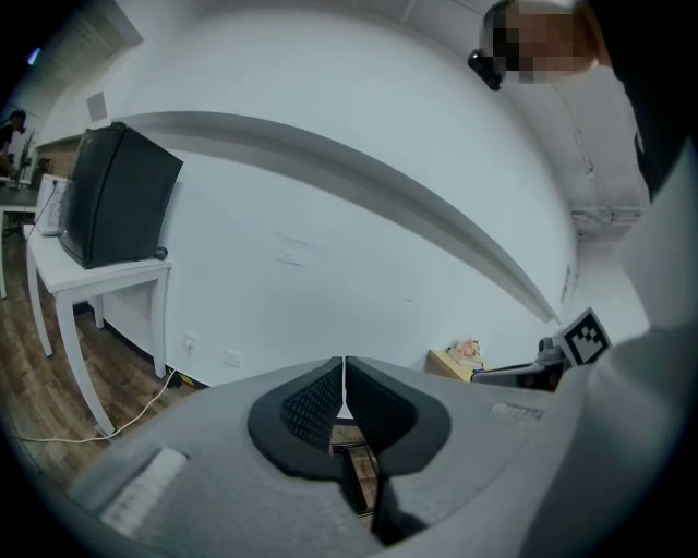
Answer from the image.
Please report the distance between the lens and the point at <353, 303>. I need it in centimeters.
The point at <353, 303> sits about 81.2 cm away.
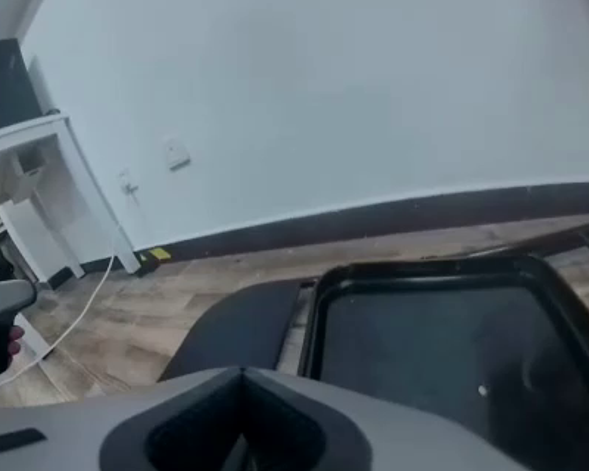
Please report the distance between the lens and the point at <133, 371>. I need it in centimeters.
The point at <133, 371> sits about 32.0 cm away.
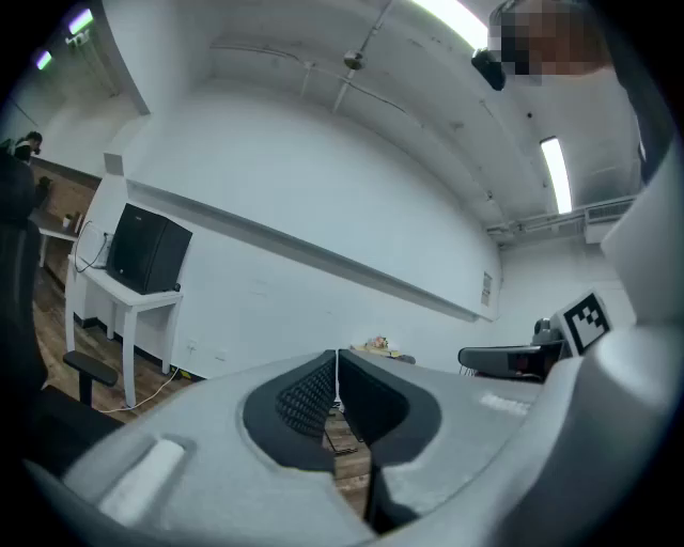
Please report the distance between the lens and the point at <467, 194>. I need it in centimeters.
The point at <467, 194> sits about 207.0 cm away.
